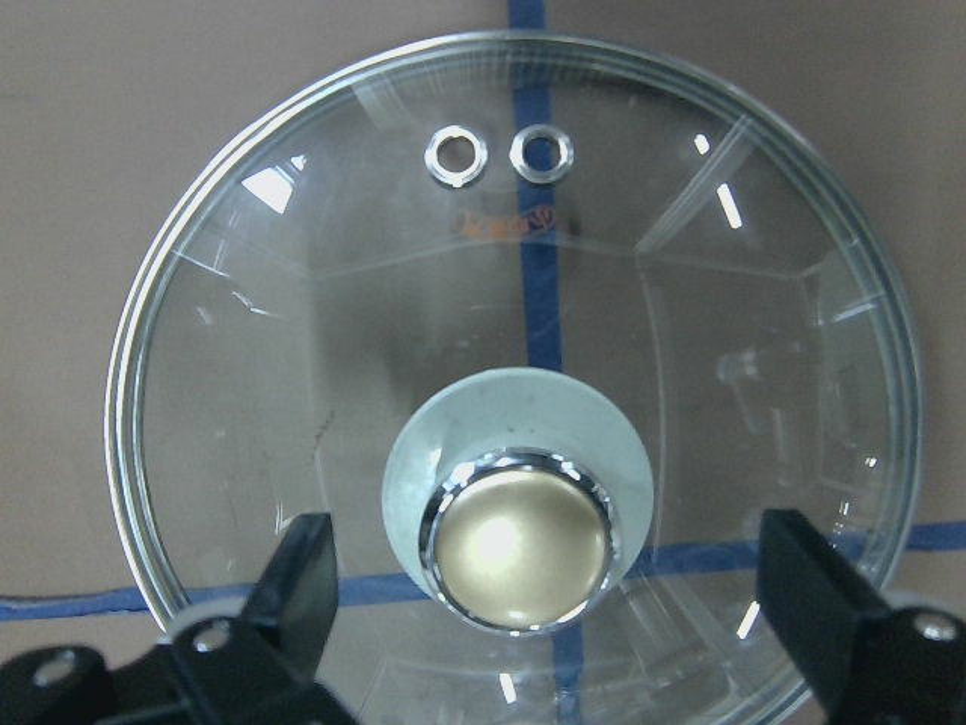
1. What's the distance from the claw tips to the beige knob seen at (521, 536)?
Approx. 0.6 in
